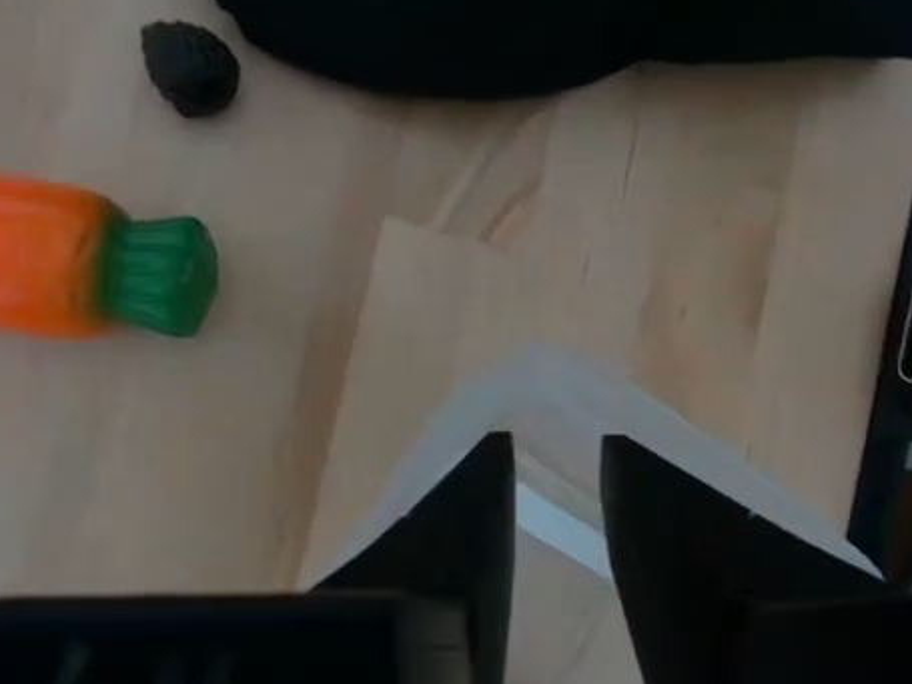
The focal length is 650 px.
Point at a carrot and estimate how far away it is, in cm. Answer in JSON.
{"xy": [29, 255], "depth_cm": 14.5}
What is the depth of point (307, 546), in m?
0.195
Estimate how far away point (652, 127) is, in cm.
22.5
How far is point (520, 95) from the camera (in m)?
0.207
